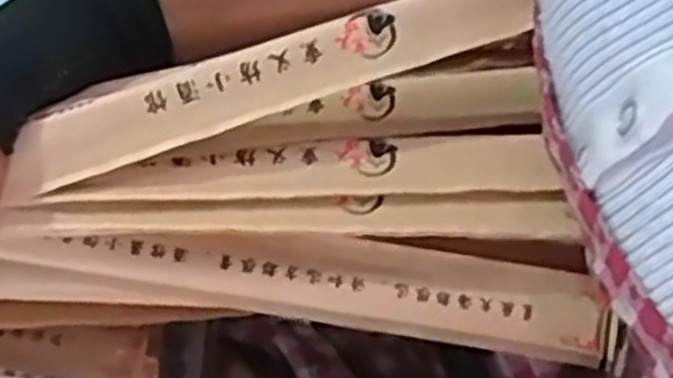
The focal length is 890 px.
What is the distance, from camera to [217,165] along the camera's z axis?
32.3 cm

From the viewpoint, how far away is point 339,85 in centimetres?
32.7

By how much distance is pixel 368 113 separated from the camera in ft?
1.155

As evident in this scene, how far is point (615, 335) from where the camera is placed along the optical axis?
333mm

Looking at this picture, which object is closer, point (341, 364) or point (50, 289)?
point (50, 289)

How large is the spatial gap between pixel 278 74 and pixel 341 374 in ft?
0.530

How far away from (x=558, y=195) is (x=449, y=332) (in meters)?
0.065

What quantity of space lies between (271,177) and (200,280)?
4.5cm

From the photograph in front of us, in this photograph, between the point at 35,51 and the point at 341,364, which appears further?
the point at 341,364

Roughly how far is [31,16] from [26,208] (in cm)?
8.2

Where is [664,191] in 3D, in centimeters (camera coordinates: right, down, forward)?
(8.7, 0.1, 24.3)

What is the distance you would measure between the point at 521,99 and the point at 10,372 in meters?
0.236

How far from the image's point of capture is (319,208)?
1.056ft

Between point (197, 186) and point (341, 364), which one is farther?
point (341, 364)

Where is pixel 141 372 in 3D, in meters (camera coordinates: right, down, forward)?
(-0.081, 0.076, 0.364)

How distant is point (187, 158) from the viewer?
32.2 cm

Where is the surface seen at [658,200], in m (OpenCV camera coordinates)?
(0.086, 0.003, 0.245)

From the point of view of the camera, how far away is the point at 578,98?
27.6cm

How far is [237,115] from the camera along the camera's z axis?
0.319 meters

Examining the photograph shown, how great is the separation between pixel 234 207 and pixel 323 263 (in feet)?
0.127

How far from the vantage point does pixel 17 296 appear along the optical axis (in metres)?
0.322
